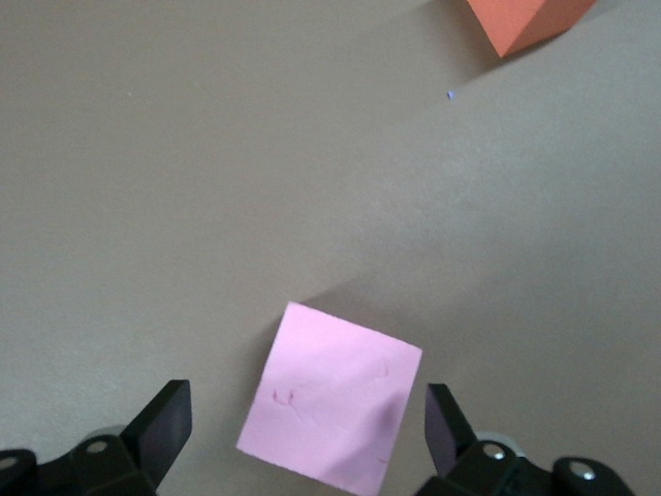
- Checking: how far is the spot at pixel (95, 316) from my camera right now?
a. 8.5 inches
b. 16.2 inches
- a
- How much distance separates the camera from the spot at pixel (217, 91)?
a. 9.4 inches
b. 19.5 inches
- a
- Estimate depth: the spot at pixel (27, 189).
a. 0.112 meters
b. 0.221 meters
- b
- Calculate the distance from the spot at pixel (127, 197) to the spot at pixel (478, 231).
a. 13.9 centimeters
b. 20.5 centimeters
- b
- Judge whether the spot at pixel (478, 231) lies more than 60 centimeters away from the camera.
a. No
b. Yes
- a
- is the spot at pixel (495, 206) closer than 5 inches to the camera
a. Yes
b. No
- b
